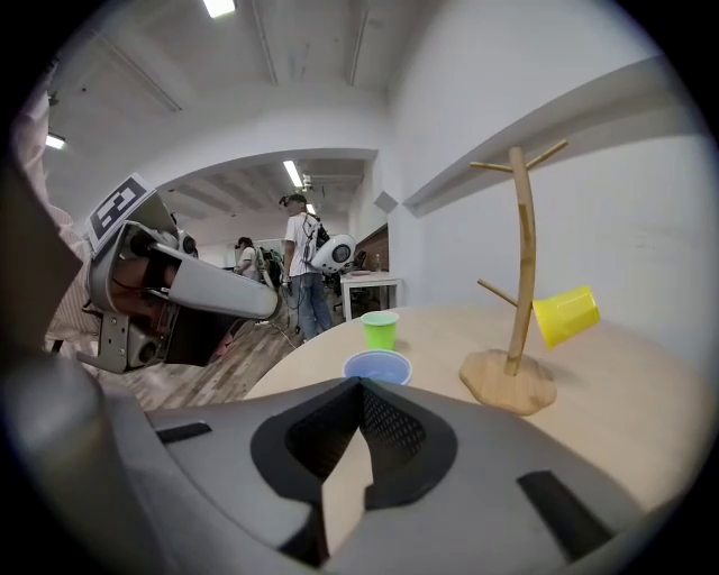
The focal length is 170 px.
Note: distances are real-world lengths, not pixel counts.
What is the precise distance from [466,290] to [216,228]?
6.823m

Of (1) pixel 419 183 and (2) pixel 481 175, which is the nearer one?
(2) pixel 481 175

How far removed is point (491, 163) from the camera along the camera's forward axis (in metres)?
0.656

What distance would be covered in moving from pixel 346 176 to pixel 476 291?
12.024 feet

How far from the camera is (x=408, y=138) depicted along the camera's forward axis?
4.018ft

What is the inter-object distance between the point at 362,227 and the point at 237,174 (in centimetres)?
332.5

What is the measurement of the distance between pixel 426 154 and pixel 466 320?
1248 millimetres

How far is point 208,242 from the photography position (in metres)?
4.444

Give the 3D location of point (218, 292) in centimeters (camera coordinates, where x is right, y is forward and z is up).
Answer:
(-9.3, 9.3, -0.2)

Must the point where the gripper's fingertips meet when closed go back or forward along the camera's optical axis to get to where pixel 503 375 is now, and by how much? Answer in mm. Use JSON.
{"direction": "forward", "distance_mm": 94}

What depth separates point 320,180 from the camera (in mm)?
3432

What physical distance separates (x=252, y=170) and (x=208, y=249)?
330.0 cm

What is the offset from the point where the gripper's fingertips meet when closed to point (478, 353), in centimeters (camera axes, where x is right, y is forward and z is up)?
(23.2, 16.9, -6.8)

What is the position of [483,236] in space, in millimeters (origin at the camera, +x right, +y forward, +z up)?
(719, 839, 313)

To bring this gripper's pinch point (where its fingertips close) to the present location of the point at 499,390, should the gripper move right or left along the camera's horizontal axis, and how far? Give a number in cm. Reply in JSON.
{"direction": "right", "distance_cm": 20.0}

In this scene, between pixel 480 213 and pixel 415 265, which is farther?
pixel 415 265

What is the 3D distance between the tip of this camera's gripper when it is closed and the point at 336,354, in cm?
25.4

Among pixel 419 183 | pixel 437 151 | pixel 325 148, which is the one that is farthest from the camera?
pixel 325 148

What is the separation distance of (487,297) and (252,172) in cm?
486.3

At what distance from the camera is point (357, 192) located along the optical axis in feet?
13.303

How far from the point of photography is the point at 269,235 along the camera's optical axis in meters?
5.001

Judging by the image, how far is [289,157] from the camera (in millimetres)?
1545

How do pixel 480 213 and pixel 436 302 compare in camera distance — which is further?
pixel 436 302

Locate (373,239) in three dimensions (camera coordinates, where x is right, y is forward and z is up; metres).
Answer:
(0.283, 3.509, 1.066)

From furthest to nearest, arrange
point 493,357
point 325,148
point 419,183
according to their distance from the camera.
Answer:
point 325,148 → point 419,183 → point 493,357

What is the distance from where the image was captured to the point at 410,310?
0.616 meters

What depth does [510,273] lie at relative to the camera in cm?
68.6
